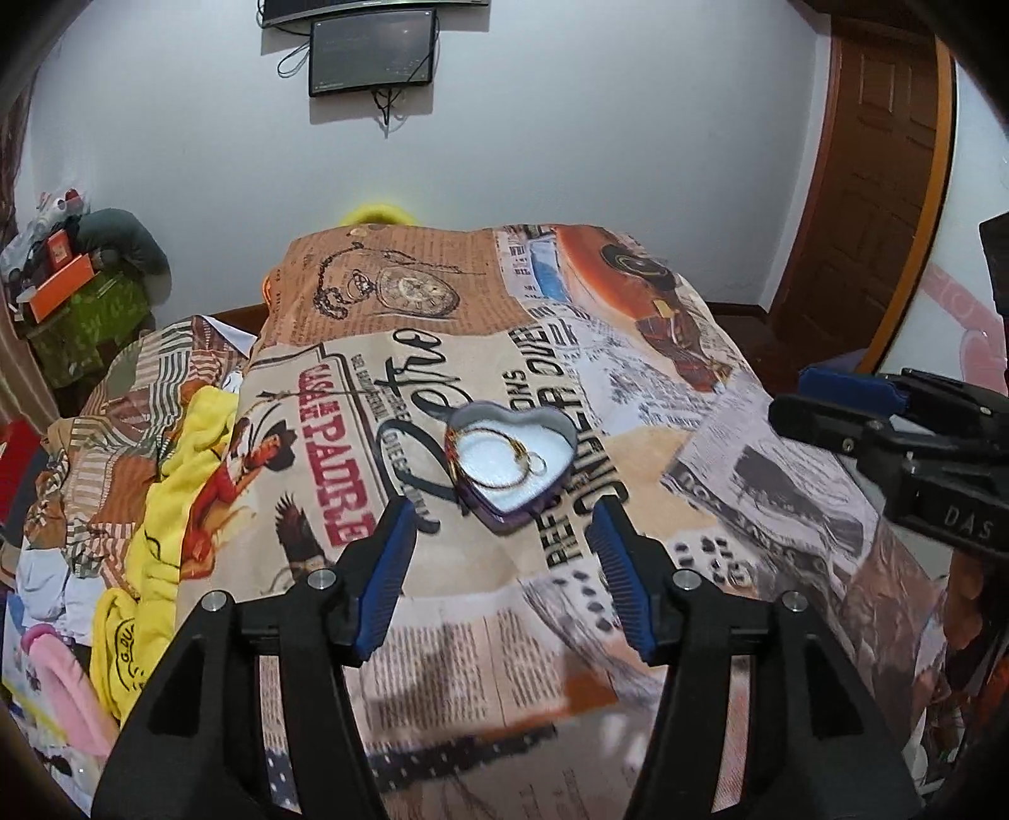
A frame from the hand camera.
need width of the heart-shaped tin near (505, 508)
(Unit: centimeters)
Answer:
8.7
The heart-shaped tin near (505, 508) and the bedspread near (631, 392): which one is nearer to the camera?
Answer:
heart-shaped tin
